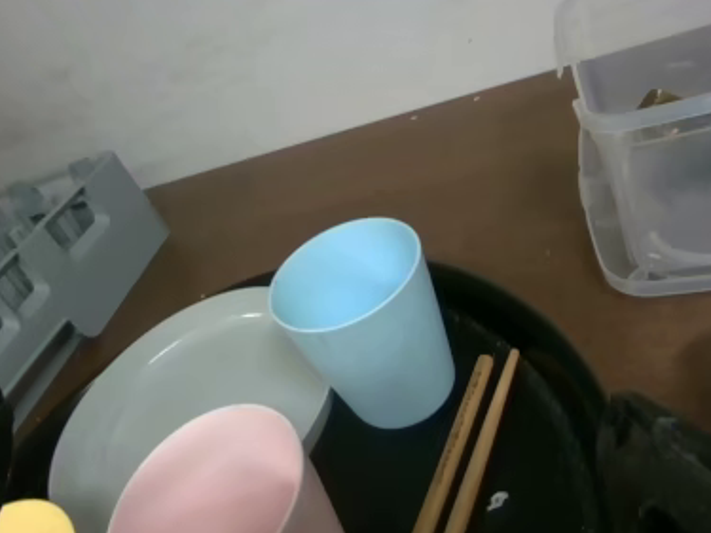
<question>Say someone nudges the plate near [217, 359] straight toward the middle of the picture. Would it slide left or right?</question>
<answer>right</answer>
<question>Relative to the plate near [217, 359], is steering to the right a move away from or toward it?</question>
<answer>away from</answer>
